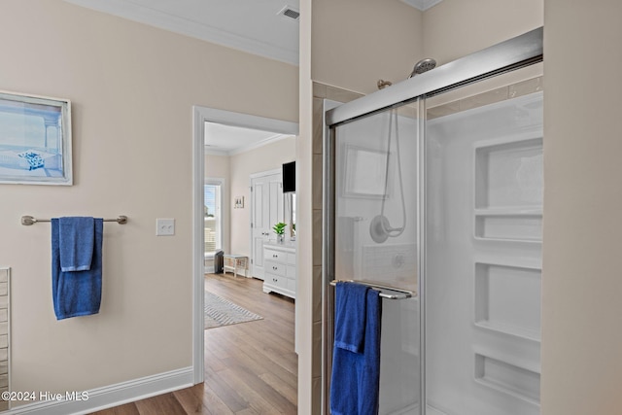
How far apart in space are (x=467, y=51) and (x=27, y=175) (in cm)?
266

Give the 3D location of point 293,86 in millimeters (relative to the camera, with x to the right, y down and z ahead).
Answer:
(-149, -1053, 3162)

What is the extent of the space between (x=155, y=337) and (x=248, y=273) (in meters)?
4.69

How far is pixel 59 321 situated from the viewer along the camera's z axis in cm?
221

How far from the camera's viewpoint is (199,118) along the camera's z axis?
2.71 meters

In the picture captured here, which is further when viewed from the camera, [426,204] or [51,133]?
[51,133]

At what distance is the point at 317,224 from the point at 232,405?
1408 mm

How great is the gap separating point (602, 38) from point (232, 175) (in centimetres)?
751

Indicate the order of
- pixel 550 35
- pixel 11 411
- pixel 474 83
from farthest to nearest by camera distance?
pixel 11 411, pixel 474 83, pixel 550 35

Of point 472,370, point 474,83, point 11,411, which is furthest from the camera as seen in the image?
point 11,411

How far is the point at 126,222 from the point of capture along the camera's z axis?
7.97 ft

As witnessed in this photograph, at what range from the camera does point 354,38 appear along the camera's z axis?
1.97m

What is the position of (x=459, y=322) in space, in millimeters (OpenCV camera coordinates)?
(627, 485, 1531)

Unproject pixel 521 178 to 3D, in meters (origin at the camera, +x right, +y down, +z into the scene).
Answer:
(0.75, -0.10, 1.28)

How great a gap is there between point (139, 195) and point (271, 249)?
356 cm

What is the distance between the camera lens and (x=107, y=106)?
7.77ft

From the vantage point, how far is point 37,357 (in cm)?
214

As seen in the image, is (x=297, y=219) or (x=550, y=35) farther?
(x=297, y=219)

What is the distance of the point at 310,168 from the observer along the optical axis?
6.00ft

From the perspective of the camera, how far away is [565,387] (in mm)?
791

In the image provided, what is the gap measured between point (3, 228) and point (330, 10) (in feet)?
7.16

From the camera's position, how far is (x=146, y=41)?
8.20 feet
